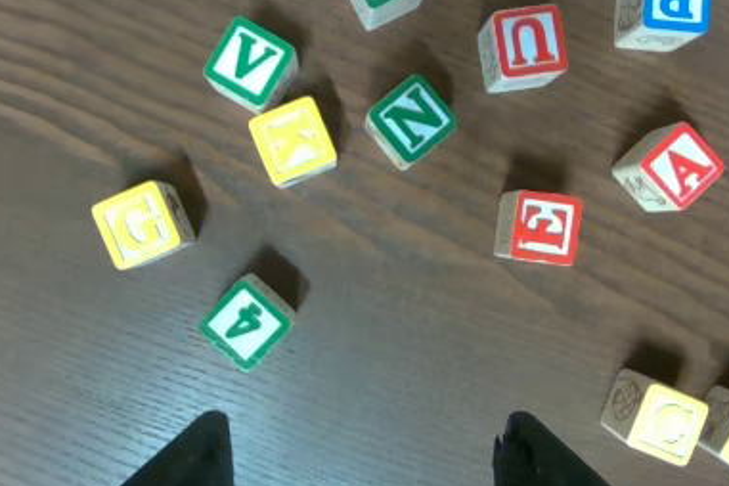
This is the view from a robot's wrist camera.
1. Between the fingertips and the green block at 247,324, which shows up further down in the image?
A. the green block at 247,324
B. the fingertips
B.
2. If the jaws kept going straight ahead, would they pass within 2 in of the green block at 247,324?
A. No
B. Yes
A.
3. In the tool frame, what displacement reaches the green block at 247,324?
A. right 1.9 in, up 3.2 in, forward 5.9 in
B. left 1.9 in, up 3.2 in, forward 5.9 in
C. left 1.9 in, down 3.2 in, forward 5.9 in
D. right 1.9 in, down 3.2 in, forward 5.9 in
C.
